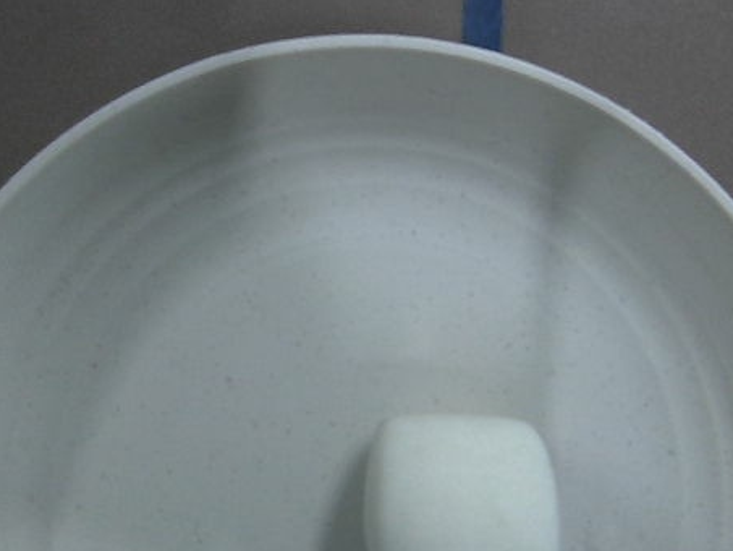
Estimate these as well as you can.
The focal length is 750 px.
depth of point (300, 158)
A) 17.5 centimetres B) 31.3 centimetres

A

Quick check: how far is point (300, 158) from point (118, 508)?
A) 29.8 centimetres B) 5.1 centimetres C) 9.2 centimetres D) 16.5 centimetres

C

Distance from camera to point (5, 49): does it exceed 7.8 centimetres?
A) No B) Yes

B

